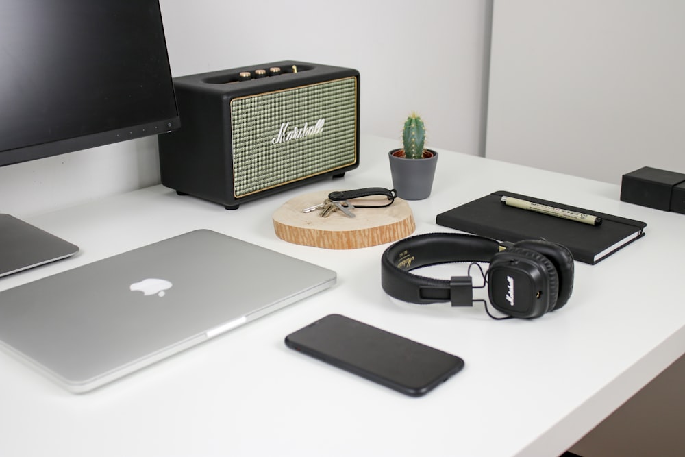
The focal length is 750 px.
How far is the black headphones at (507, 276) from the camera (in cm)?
82.4
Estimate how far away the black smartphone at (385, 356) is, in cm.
75.5
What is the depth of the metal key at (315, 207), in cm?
113.1
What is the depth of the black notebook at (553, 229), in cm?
107.2
